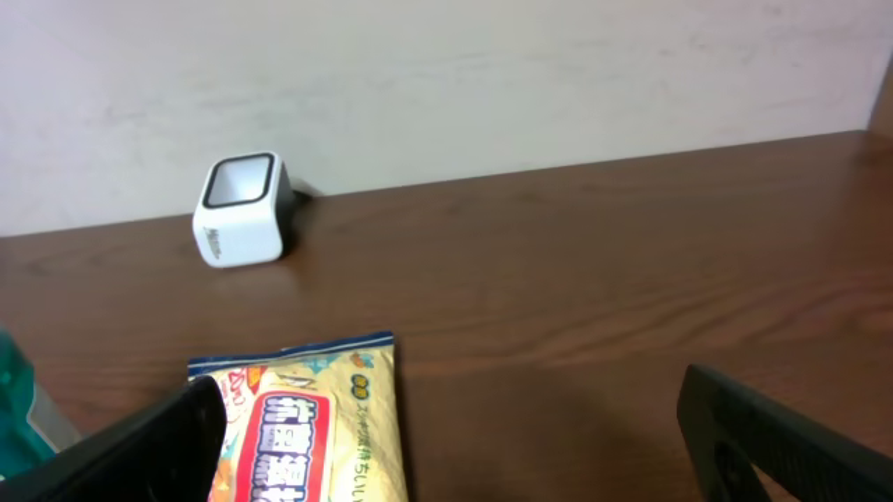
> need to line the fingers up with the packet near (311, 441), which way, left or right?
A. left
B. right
A.
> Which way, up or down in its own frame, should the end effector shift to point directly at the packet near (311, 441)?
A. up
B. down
B.
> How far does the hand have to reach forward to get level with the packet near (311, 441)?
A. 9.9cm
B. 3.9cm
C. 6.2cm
A.
